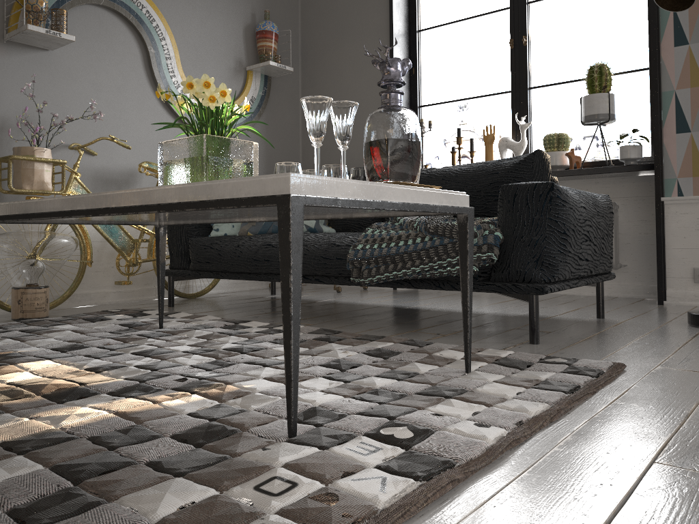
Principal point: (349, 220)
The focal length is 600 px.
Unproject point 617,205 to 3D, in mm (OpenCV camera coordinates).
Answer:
(1663, -98, 3749)

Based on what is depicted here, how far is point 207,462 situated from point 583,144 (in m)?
35.9

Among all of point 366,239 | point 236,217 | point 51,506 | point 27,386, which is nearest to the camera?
point 51,506

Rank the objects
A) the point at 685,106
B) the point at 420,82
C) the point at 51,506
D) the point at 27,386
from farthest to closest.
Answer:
the point at 420,82 > the point at 685,106 > the point at 27,386 > the point at 51,506

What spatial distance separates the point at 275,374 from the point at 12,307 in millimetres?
1889

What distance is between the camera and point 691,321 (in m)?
2.53

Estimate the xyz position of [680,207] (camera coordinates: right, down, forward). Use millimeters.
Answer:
(1830, -72, 3335)

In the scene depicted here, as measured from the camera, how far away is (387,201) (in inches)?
52.7

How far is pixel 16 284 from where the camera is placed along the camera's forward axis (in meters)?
2.88

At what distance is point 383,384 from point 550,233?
3.21ft

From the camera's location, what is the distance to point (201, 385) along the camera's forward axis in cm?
149

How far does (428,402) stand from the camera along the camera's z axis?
134cm

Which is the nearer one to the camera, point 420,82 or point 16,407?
point 16,407

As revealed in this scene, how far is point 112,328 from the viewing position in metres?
2.52

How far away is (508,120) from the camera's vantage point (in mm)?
36705

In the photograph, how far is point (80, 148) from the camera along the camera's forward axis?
11.0ft

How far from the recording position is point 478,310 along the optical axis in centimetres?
317

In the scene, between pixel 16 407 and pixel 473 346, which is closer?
pixel 16 407

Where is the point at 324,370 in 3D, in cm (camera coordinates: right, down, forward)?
(-7, 42, 168)

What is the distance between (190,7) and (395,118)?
319 centimetres

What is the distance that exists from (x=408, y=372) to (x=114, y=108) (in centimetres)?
291

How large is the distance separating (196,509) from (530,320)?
160 centimetres
